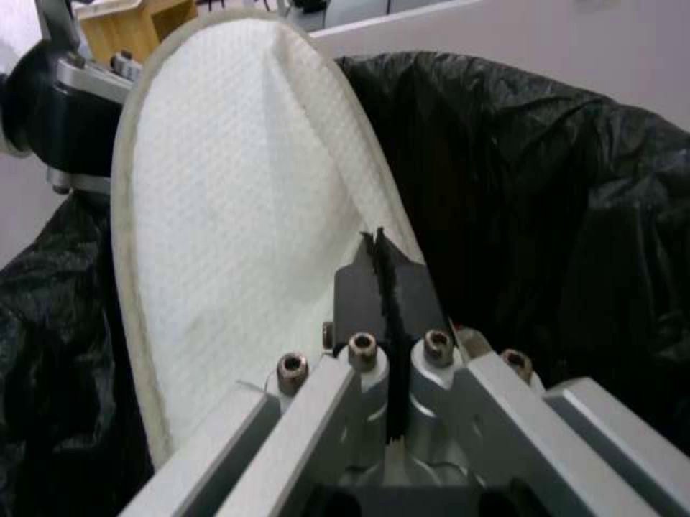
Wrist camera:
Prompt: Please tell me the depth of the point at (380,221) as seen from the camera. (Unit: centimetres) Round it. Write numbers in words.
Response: fourteen centimetres

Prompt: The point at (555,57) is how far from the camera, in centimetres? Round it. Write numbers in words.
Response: thirty-nine centimetres

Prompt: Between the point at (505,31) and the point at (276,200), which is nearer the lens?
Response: the point at (276,200)

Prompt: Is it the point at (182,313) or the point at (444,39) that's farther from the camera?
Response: the point at (444,39)

